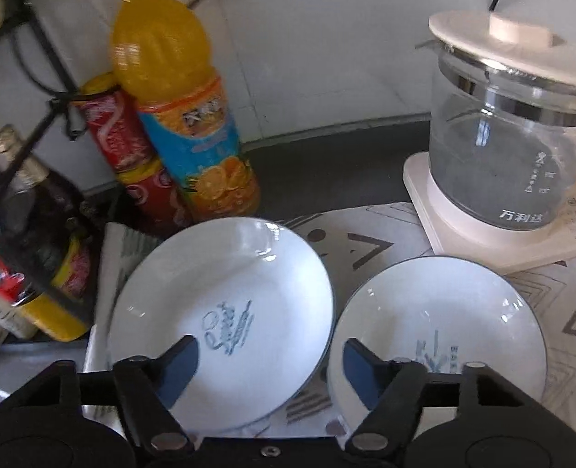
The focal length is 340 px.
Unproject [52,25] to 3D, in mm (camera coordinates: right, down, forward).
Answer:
(-232, -221, 237)

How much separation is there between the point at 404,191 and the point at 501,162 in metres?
0.149

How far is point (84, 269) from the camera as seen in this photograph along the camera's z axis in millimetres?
286

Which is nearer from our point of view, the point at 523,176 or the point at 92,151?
the point at 523,176

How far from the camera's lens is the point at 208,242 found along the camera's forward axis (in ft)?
1.094

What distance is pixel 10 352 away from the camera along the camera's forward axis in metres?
0.329

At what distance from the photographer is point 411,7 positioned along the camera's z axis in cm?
27.9

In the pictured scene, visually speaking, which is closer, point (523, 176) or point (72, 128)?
point (523, 176)

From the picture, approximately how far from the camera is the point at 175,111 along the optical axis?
0.846ft

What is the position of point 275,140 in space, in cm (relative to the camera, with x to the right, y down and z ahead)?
(-1.3, -11.0, 39.0)

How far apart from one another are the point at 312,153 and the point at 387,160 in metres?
0.088

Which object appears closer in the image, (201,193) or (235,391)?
(235,391)

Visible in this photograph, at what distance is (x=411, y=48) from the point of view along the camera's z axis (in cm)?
31.7

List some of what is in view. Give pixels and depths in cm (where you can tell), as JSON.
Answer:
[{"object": "orange juice bottle", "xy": [177, 109], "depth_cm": 25.8}, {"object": "blue motif", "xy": [435, 364]}]

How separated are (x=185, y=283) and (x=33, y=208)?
16.9 centimetres

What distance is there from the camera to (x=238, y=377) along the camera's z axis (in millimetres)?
271

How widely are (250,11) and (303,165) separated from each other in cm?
18.8

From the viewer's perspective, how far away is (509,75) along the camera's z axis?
0.558 ft
